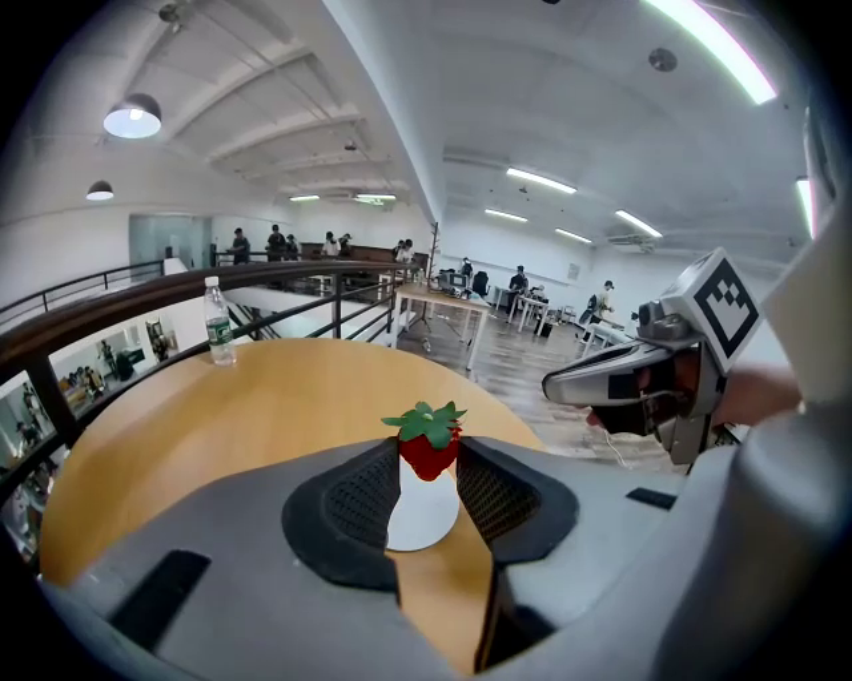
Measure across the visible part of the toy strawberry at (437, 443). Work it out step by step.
Physical span ≈ 4.2 cm
Opposite edges: (417, 403), (449, 465)
Span in pixels = √((449 - 417)² + (465 - 403)²) = 70 px
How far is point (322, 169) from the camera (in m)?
4.062
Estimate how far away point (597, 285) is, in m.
4.957
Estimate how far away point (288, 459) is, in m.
0.250
